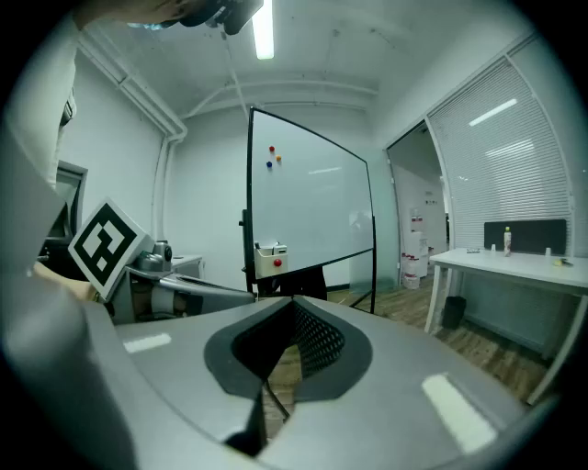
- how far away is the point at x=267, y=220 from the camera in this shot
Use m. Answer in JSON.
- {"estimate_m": 0.63}
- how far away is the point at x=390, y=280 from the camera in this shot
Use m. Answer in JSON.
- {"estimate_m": 1.99}
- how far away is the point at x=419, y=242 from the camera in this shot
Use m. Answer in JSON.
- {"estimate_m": 2.02}
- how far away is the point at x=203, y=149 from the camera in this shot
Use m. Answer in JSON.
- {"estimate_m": 1.93}
